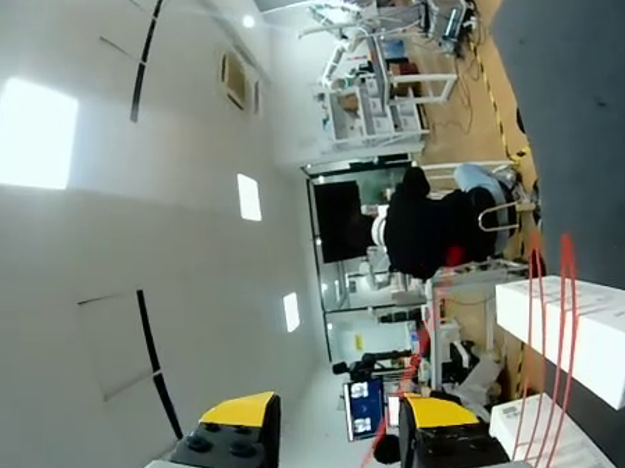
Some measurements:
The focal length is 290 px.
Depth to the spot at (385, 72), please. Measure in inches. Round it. 97 in
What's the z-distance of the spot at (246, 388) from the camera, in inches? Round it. 115 in
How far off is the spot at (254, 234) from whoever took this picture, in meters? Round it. 3.93 m
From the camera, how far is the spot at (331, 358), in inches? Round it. 232 in
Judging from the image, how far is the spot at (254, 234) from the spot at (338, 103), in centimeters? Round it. 253 cm
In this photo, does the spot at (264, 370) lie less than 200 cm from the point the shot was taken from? nope
